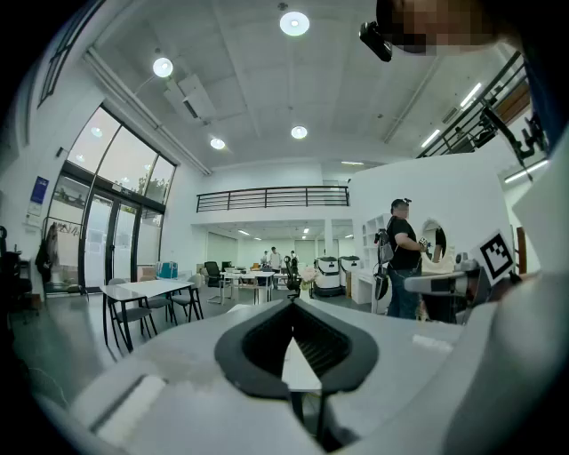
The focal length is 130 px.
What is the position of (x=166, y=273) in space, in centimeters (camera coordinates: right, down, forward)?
(-314.0, 109.6, 268.0)

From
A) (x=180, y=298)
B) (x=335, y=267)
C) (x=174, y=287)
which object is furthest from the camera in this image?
(x=335, y=267)

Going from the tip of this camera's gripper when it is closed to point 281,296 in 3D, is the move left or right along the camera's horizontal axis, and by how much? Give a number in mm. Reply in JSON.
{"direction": "left", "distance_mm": 192}

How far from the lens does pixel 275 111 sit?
3.659 metres

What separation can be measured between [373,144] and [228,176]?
636.8 centimetres

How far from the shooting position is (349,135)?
4.593 m

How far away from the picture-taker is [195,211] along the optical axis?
4934 mm

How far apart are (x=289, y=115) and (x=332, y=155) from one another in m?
2.195

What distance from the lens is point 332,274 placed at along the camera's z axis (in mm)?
3346

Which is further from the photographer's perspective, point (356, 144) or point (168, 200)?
point (356, 144)

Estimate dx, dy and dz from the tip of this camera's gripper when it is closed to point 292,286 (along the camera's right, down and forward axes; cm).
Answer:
(10.6, 124.6, 287.9)

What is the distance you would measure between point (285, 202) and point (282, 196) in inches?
9.60

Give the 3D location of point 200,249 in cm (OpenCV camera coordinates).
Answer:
(-380.7, 79.4, 519.6)

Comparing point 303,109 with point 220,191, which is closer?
point 303,109

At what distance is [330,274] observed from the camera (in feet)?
10.943

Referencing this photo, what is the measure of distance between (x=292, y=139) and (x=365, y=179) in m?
3.445

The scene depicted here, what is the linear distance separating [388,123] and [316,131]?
2.931 m

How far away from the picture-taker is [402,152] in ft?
14.442

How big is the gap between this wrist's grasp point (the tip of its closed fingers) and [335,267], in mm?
3626

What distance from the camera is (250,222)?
4.590m

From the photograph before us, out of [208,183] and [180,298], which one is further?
[208,183]

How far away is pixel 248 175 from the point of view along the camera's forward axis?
506.7 cm

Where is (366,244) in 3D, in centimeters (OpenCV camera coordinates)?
(190.8, 33.5, 297.2)

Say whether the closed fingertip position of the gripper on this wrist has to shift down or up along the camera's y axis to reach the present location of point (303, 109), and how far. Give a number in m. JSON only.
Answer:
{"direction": "up", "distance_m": 4.177}

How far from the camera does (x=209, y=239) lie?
582.4 cm

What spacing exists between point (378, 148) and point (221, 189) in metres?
6.798

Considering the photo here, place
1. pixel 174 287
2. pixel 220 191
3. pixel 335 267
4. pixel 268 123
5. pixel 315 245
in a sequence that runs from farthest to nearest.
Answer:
pixel 315 245 > pixel 220 191 > pixel 268 123 > pixel 335 267 > pixel 174 287
